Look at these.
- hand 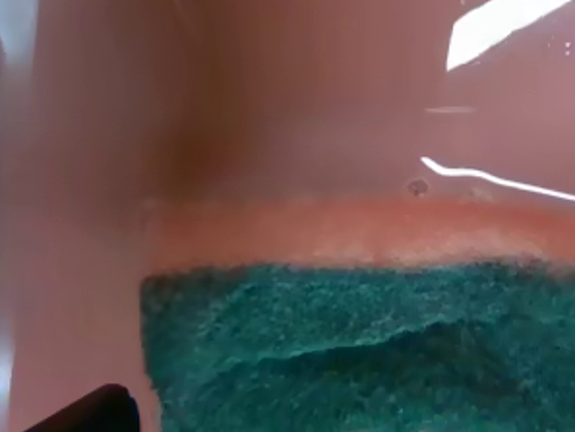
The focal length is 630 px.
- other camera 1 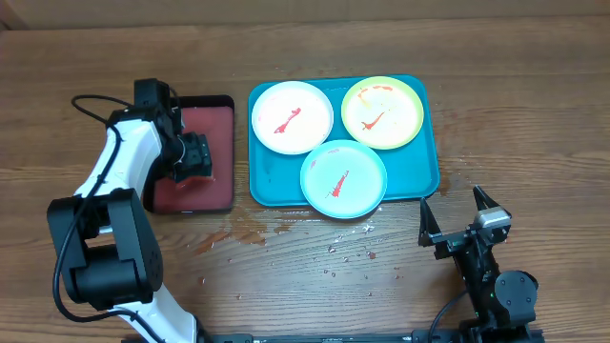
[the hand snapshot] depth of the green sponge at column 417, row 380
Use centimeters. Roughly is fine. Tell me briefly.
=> Approximately 10cm.
